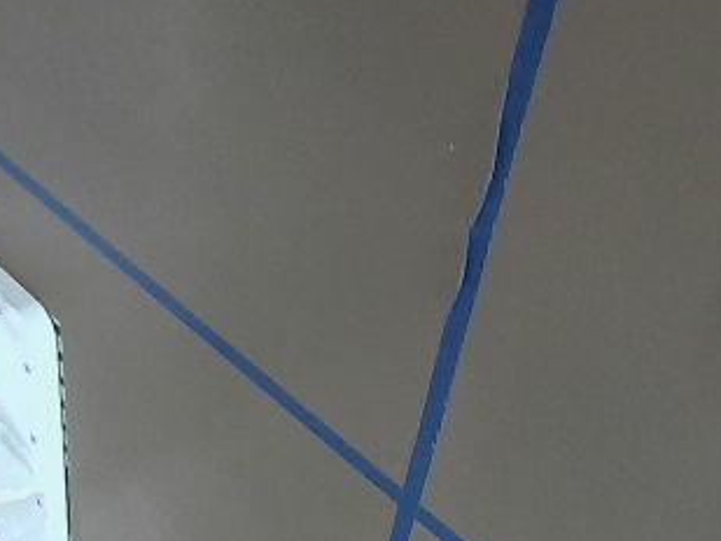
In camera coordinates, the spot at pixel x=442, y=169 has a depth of 36.2cm.
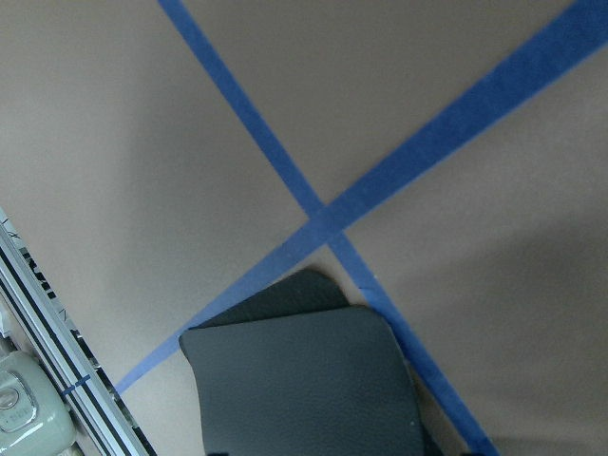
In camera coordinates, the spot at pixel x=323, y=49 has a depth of 12.7cm.
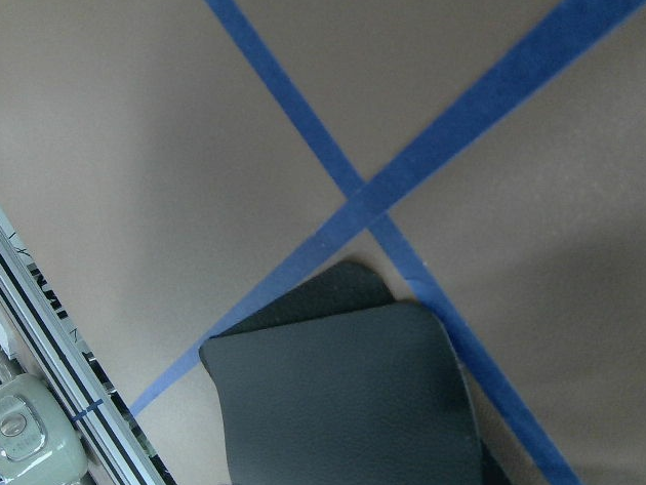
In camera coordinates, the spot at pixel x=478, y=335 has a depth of 13.5cm.
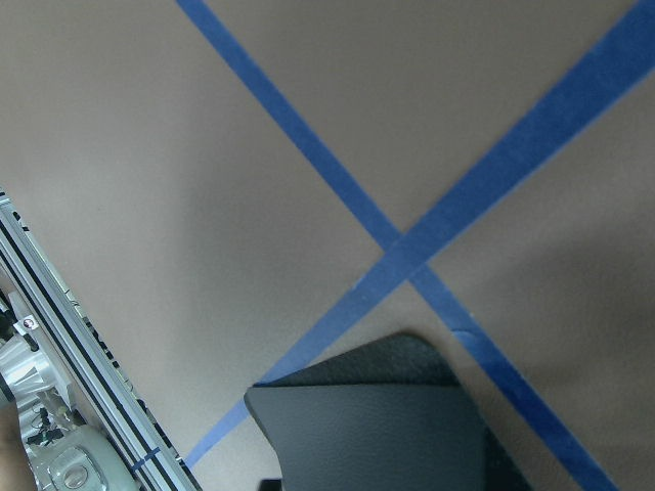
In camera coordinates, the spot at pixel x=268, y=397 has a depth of 24.3cm.
